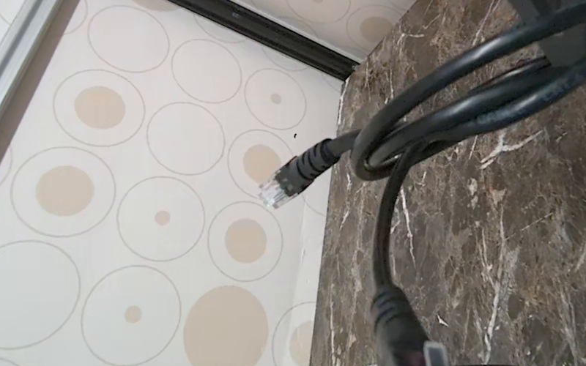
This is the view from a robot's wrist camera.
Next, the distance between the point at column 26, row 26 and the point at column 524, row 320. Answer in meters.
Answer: 0.651 m
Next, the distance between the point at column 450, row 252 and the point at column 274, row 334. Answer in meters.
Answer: 0.330 m
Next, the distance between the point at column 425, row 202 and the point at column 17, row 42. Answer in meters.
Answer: 0.526 m
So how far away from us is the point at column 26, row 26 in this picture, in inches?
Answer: 26.3 in
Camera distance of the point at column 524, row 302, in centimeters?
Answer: 33.2 cm
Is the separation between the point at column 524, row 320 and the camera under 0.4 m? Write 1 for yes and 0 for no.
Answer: 1
